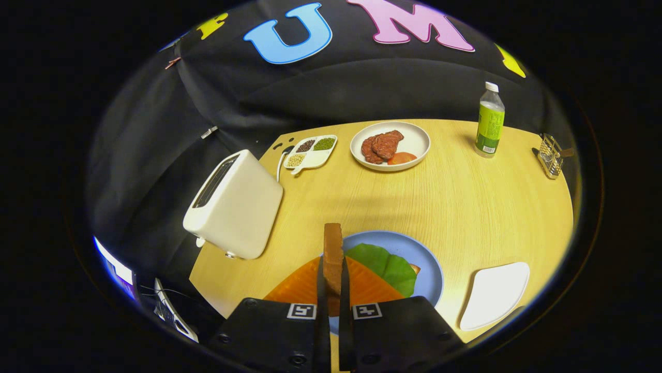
The camera sees the white toaster seen at (x=233, y=204) at a depth of 25.7 centimeters.
The z-distance from the camera to the brown bread slice seen at (x=333, y=259) is 11.8 centimeters.
The distance from the camera to the point at (x=459, y=239) comes out to 20.7 centimeters.
